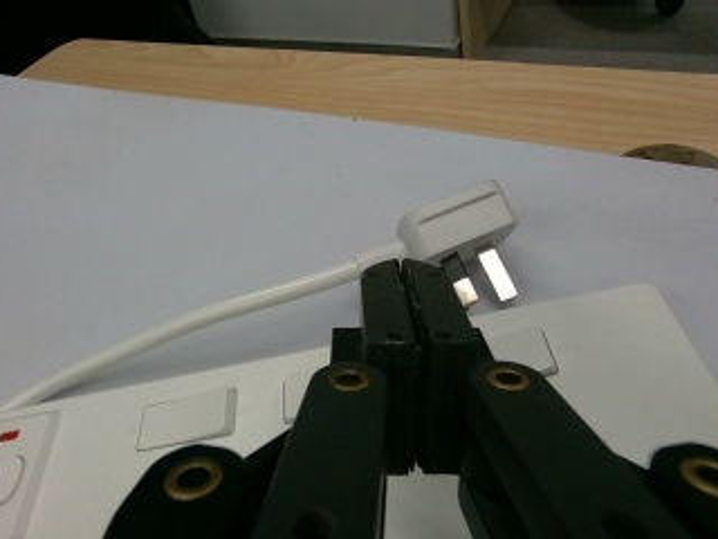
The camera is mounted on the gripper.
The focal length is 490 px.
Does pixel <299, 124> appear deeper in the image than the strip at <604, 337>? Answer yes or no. Yes
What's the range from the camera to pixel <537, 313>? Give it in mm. 136
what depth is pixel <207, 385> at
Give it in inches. 5.7
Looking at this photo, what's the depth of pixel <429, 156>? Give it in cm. 22.6
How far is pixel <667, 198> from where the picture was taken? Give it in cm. 18.1
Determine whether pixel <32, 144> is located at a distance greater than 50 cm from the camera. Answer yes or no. No
